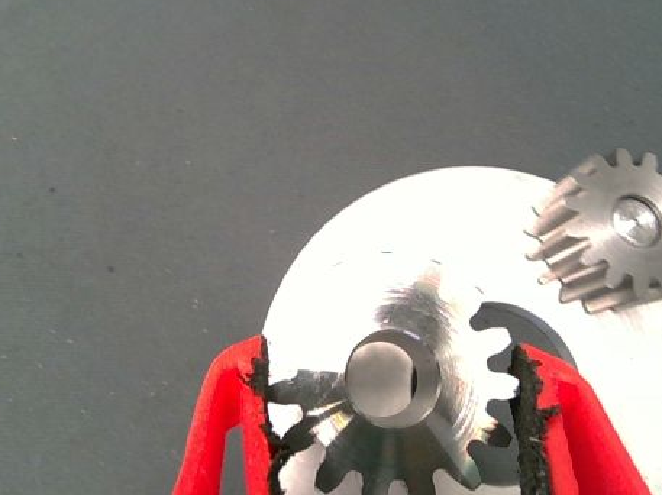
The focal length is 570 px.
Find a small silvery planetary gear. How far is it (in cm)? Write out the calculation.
Position in the image: (616, 226)
Opposite edges: (599, 157), (636, 303)
Span in pixels = sqrt((636 - 599)**2 + (303 - 157)**2) = 151 px
Physical span ~ 3.9 cm
Distance from the camera = focal length * physical span / span in pixels = 570 * 3.9 / 151 = 14.7 cm
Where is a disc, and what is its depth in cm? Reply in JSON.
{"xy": [645, 356], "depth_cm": 16.0}
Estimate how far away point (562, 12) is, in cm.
20.6
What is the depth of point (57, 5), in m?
0.190
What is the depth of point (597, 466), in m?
0.074
